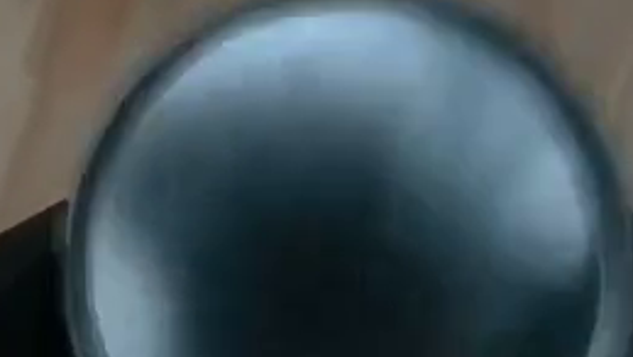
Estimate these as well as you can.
1. What's the straight distance from pixel <113, 250> over to pixel <375, 77>? In inches, please.
1.4 inches
2. Guess how far pixel <375, 77> is from the lens. In inches, please.
3.4 inches
3. What's the camera depth reading for pixel <519, 331>? In inches, please.
3.4 inches
4. Please report the distance between the lens and pixel <301, 152>. In inches, please.
3.4 inches
5. Between pixel <399, 6> and pixel <519, 331>, how far is it? In inches, please.
1.5 inches
6. What is the depth value of pixel <512, 140>? In inches, please.
3.4 inches
7. Guess how far pixel <399, 6> is from the lens. In inches, please.
3.5 inches
